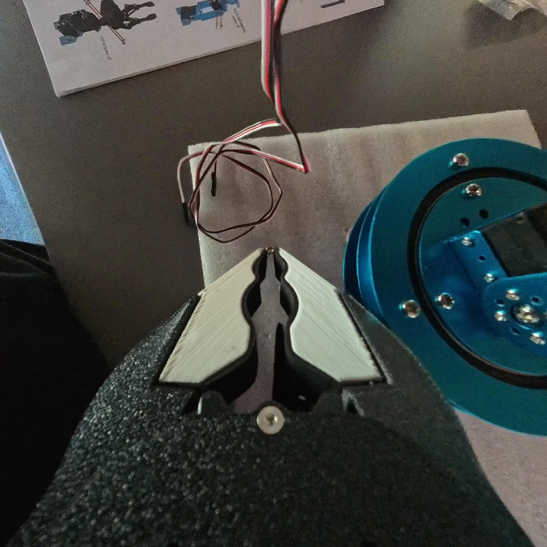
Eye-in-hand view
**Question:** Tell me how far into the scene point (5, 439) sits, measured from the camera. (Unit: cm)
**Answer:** approx. 8.9 cm

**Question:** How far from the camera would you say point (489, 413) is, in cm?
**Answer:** approx. 7.9 cm

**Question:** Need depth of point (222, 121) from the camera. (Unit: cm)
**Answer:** approx. 17.9 cm

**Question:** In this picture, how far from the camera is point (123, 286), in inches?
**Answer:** approx. 6.1 in

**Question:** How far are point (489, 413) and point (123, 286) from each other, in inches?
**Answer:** approx. 7.7 in

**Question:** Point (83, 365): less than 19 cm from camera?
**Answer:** yes

